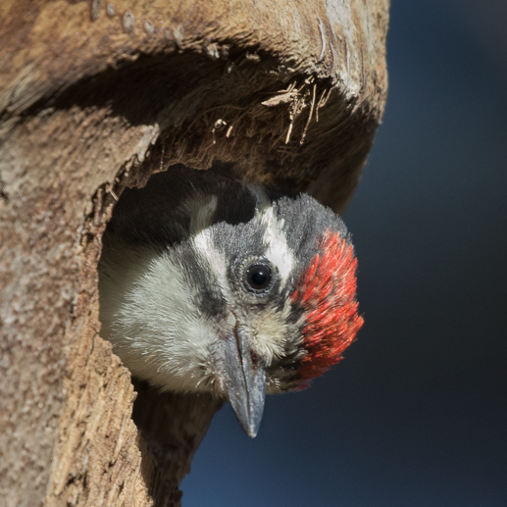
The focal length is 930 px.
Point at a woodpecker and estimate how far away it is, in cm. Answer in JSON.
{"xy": [226, 288], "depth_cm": 13.1}
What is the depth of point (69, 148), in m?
0.097
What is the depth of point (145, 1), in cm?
9.6
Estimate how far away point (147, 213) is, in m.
0.133
